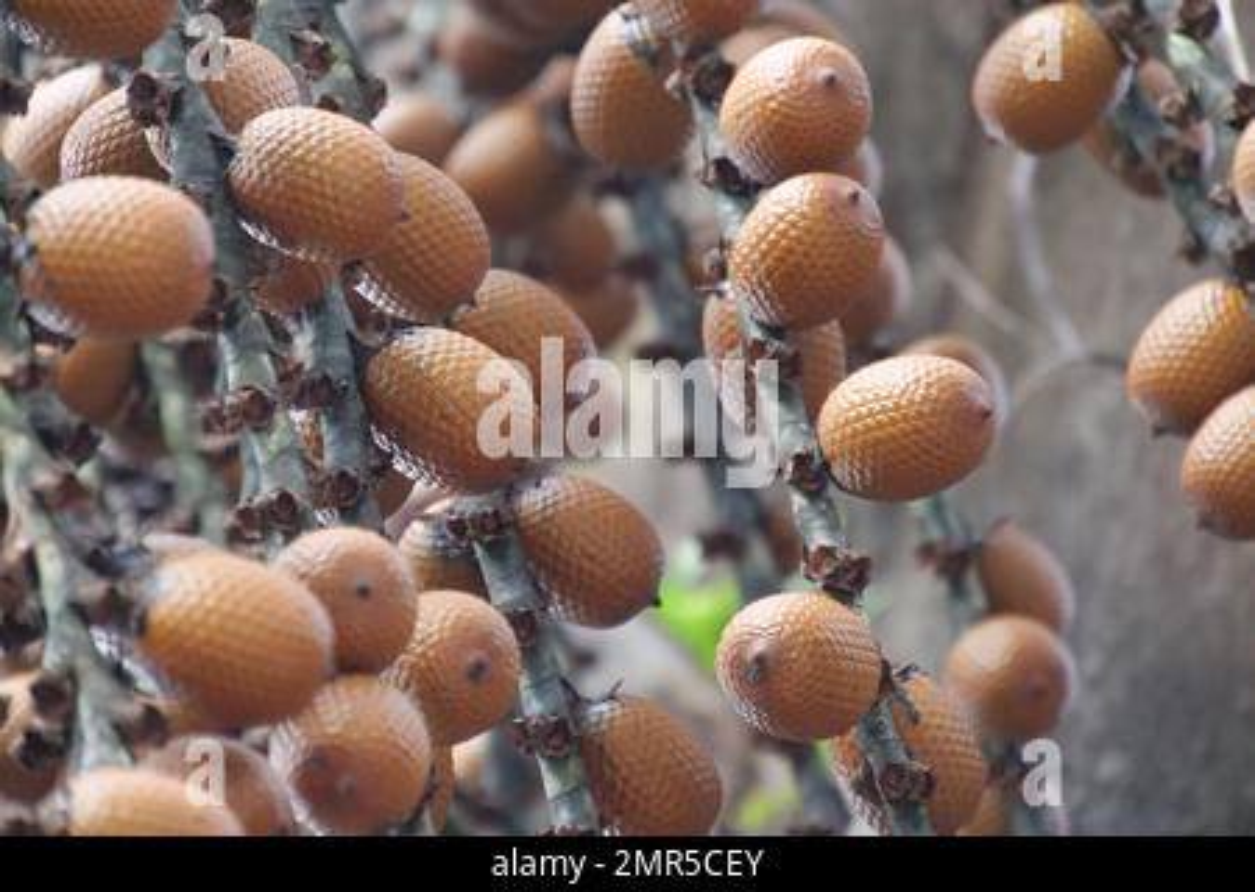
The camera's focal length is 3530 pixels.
Give me the range from the camera to the buriti fruit seen at [235, 636]. I need it in cm.

About 91.7 centimetres

Distance, the orange-brown fruit seen at [118, 257] to the buriti fruit seen at [235, 636]? I need it in cm.

About 11.6 centimetres

Say the depth of the orange-brown fruit seen at [118, 257]. I need it in cm.

About 96.1 centimetres

Could you estimate how far pixel [1033, 96] is from the camera? I need it in cm.

About 126.1 centimetres

Q: distance between pixel [447, 433] and pixel [1033, 96]? I need it in cm.

About 29.8 centimetres

So how far away from us is pixel [101, 154] in this picture? I need it in cm.

About 110.5 centimetres

Next, the distance between pixel [101, 154] and pixel [860, 430]. I need it in cm.

About 25.2 centimetres

Find the depth of pixel [447, 433]. I need it in cm.

About 107.6 centimetres

